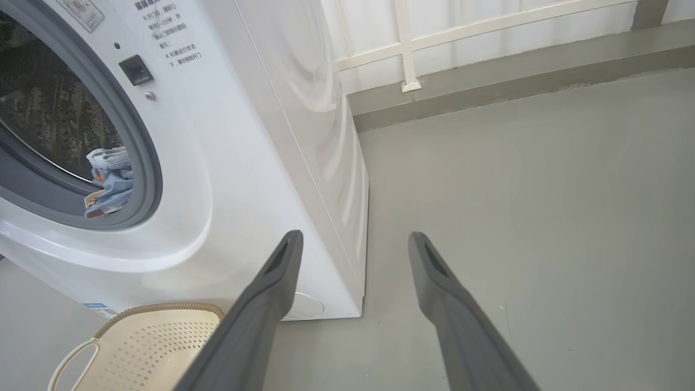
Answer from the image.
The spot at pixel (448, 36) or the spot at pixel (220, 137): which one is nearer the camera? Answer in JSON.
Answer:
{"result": "spot at pixel (220, 137)"}
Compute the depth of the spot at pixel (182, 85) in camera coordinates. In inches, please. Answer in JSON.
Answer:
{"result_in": 7.9}
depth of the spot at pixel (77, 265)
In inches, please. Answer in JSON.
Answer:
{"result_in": 15.4}
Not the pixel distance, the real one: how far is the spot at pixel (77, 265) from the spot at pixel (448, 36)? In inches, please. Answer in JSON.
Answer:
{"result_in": 40.8}
